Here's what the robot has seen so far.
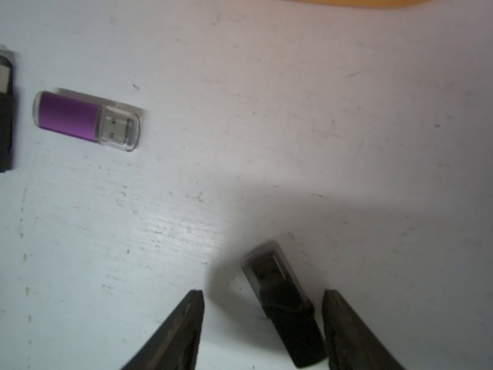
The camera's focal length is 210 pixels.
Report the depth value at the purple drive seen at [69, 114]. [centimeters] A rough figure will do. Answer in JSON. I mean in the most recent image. {"value_cm": 9}
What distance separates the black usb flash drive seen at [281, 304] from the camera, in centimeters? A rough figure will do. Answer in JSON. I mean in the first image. {"value_cm": 9}
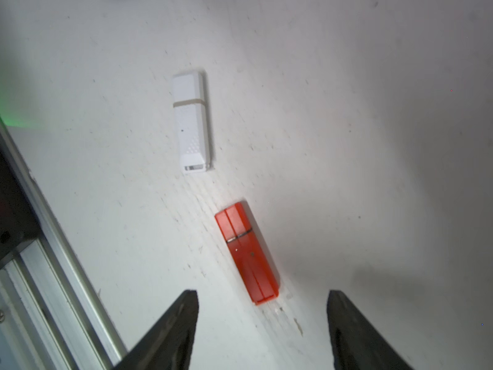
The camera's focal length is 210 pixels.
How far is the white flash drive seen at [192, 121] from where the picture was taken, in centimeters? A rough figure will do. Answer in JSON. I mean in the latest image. {"value_cm": 12}
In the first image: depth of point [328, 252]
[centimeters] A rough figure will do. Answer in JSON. {"value_cm": 9}
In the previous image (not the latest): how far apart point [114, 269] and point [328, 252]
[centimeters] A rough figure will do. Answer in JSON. {"value_cm": 11}
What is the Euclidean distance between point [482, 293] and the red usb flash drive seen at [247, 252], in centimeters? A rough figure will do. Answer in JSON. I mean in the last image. {"value_cm": 12}
